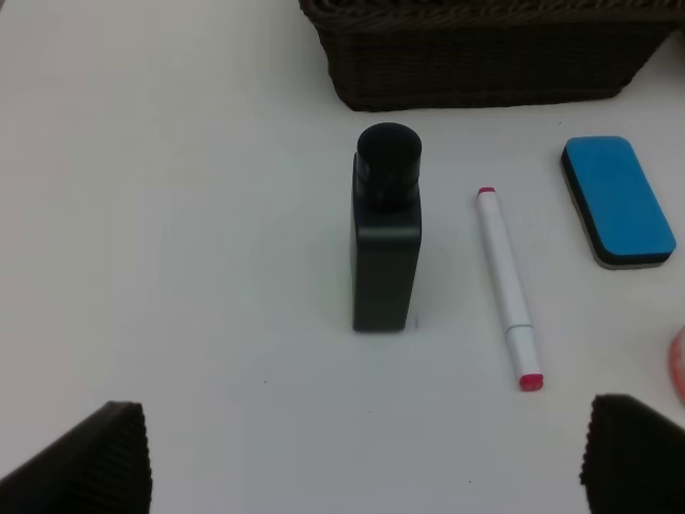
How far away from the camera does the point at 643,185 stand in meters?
0.469

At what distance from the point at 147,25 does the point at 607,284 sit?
44.8 centimetres

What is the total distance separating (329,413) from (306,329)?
0.058 meters

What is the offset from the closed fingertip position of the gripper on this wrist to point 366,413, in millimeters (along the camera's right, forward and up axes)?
(7, 259, -61)

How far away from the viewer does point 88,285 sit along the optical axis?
1.404ft

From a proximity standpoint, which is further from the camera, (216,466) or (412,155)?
(216,466)

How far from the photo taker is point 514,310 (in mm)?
411

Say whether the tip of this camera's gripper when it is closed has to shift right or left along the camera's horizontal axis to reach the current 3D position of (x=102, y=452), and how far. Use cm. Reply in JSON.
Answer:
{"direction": "left", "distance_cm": 4.1}

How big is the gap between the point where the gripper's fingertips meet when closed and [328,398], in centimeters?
26.9

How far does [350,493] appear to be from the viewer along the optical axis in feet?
1.170

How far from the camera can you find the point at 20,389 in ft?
1.261

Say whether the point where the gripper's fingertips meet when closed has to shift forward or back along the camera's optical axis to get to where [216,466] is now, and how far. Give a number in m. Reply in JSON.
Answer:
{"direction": "forward", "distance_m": 0.239}

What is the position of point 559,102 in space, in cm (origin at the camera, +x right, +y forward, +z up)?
(17.3, 53.7, 12.9)

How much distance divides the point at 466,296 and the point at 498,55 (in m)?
0.184

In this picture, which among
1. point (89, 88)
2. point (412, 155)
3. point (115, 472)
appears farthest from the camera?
point (89, 88)

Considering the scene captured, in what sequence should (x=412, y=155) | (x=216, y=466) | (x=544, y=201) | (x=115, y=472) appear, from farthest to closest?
(x=544, y=201) > (x=216, y=466) > (x=412, y=155) > (x=115, y=472)

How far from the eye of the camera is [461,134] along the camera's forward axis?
521mm

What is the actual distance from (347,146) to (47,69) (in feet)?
0.870

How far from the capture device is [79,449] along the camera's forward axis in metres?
0.099

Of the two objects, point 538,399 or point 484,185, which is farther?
point 484,185

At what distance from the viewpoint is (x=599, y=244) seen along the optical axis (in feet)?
1.462

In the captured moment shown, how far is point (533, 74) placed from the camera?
1.650 feet

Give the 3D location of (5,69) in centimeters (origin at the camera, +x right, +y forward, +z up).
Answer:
(-28.8, 54.9, 16.0)

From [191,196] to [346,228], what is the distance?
11.7cm

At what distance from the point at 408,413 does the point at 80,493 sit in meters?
0.305

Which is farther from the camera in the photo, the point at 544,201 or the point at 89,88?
the point at 89,88

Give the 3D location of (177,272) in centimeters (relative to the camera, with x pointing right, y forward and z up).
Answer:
(-11.5, 43.6, -0.8)
